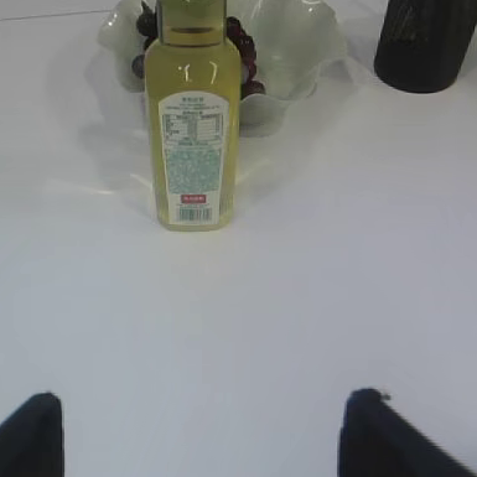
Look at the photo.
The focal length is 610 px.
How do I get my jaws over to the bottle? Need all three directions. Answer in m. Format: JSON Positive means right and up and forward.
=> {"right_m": -0.003, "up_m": 0.025, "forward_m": 0.292}
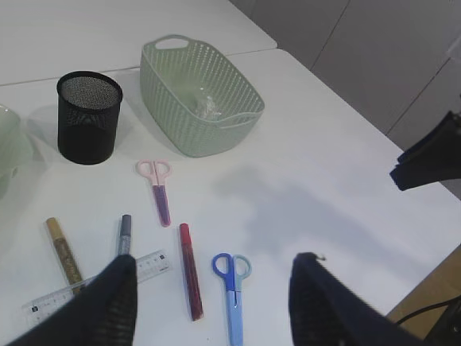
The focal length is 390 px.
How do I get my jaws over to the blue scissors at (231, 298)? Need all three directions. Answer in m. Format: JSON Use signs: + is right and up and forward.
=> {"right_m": 0.025, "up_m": -0.236, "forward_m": 0.293}
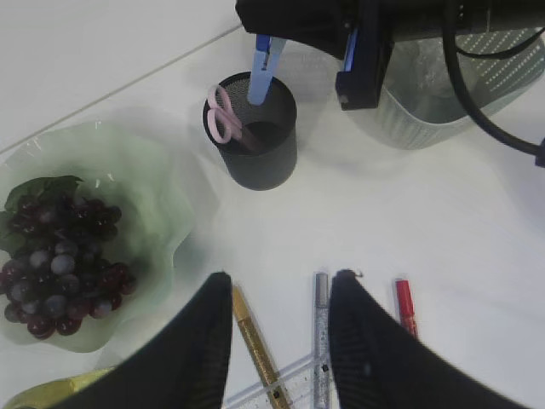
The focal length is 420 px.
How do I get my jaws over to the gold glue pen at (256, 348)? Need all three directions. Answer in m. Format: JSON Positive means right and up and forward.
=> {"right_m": -0.020, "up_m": -0.210, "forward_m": 0.219}
